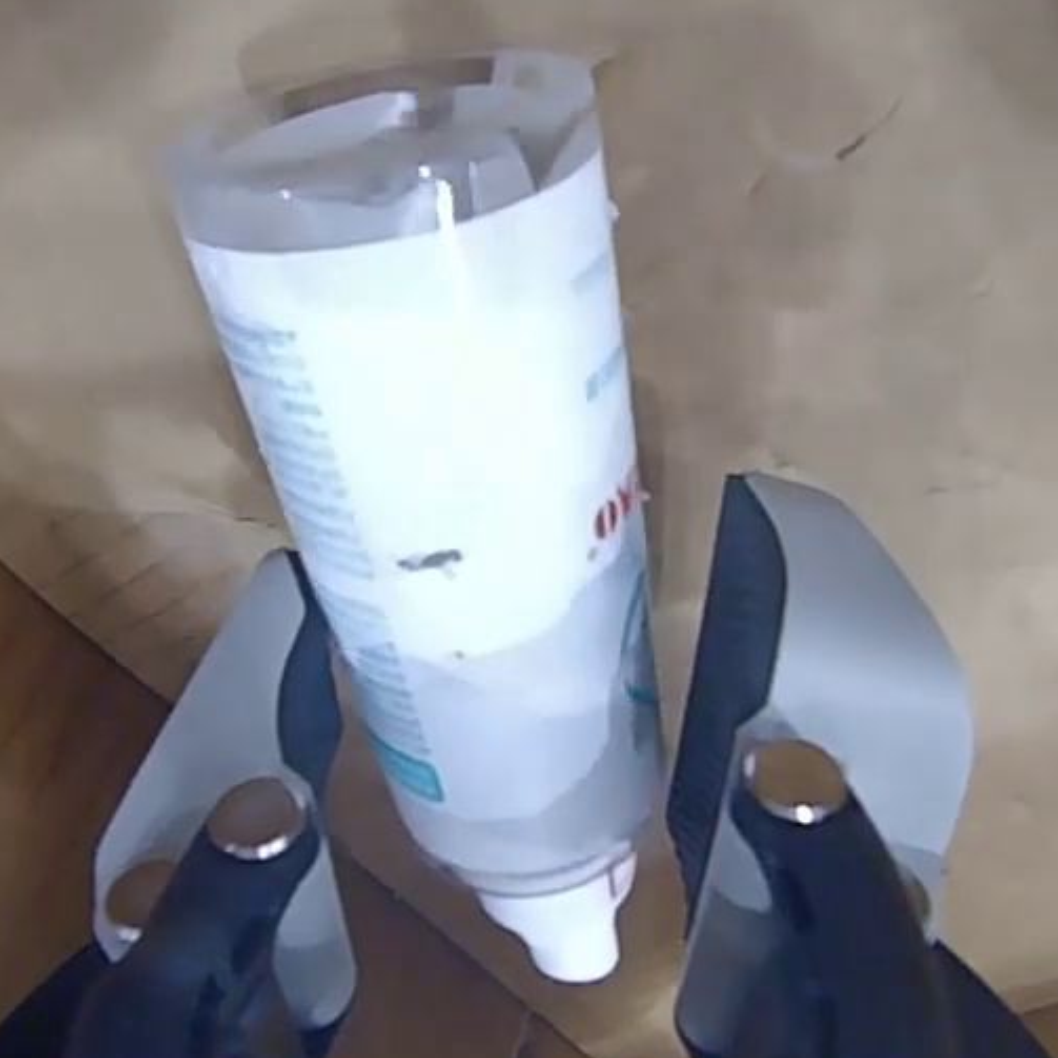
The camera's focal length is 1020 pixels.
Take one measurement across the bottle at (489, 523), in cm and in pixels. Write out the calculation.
Physical size ≈ 3.6 cm
Endpoints: (299, 550), (641, 502)
Size in pixels = √((641 - 299)² + (550 - 502)²) = 345 px
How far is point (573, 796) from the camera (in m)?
0.120
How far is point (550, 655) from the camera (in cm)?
10.9
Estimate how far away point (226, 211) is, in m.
0.086
